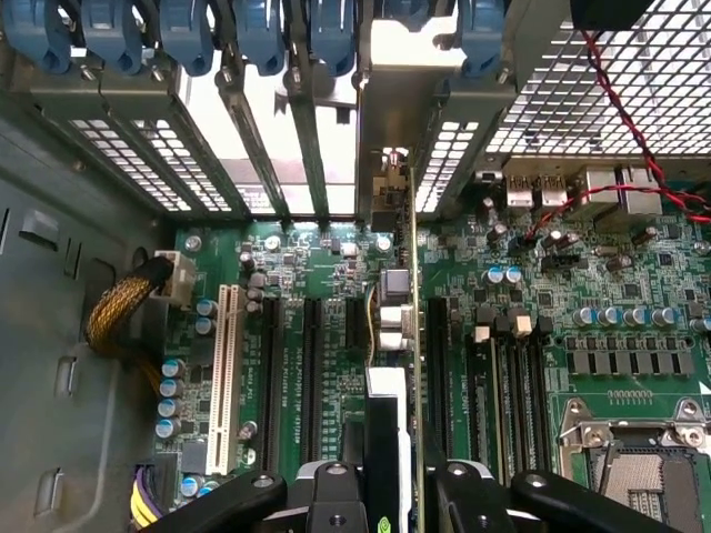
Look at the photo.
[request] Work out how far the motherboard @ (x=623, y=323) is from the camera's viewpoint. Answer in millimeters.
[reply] 221 mm
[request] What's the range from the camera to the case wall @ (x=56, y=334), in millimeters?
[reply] 151 mm
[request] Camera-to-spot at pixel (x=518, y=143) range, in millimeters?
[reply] 197 mm
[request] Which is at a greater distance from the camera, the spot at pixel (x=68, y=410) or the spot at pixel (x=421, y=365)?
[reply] The spot at pixel (x=421, y=365)
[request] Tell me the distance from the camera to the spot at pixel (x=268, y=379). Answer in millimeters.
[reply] 213 mm
